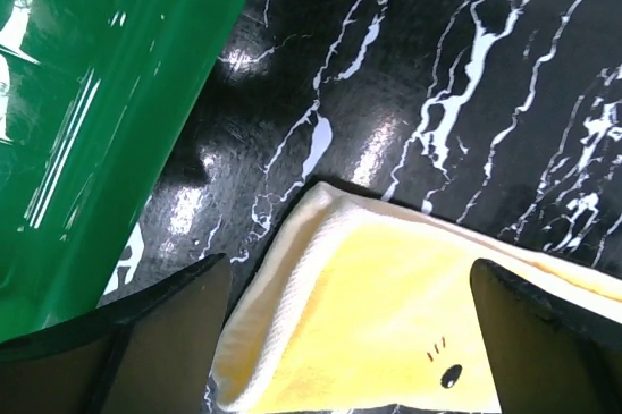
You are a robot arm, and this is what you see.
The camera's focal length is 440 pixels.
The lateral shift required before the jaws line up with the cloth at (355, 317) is 0.2 cm right.
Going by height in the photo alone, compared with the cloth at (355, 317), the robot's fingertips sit higher.
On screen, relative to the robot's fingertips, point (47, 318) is lower.
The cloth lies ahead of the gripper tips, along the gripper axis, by 2.1 cm.
